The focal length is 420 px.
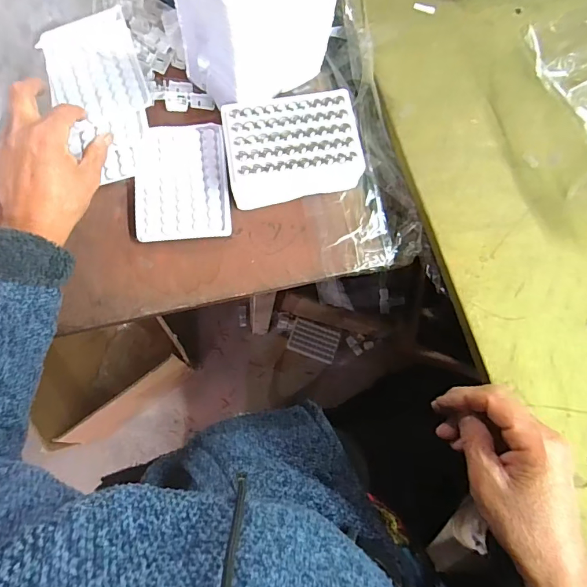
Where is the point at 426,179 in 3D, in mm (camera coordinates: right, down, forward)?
(126, -110, 411)

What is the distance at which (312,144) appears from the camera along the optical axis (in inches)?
15.71

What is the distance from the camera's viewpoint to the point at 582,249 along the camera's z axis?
408 millimetres

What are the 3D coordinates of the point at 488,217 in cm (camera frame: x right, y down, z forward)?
(18.0, -7.2, 40.7)

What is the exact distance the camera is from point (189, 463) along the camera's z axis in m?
0.455

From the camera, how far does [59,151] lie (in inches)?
12.76

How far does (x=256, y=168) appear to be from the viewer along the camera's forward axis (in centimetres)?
38.8

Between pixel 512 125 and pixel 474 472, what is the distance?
1.090 feet

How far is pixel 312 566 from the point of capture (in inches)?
9.74

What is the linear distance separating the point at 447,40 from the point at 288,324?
2.528 feet

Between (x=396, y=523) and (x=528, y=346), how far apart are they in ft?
0.746

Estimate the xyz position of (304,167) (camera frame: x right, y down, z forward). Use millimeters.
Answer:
(9, -121, 393)

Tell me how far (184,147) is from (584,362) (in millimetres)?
421

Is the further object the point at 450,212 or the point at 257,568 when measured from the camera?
the point at 450,212

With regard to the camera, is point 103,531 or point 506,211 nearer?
point 103,531

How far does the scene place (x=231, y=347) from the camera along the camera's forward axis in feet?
3.554

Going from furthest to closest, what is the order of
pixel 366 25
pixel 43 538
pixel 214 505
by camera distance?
pixel 366 25 > pixel 214 505 > pixel 43 538

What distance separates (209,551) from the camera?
21.0cm

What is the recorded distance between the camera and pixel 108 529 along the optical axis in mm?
192

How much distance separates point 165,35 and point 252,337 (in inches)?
30.13

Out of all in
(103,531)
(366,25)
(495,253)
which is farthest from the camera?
(366,25)

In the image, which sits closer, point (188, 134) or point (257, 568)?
point (257, 568)

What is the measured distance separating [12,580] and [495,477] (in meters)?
0.281
